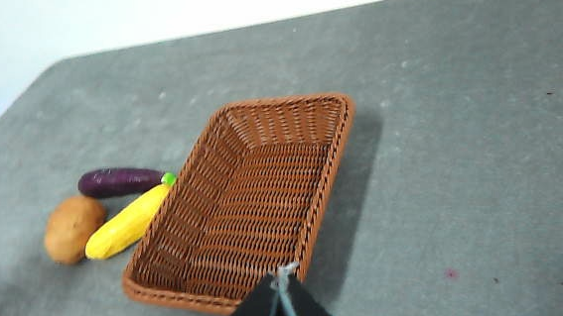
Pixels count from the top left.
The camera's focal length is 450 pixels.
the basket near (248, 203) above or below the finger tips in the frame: above
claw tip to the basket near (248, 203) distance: 15.9 inches
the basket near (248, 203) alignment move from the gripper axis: left by 1.7 inches, then down by 5.1 inches
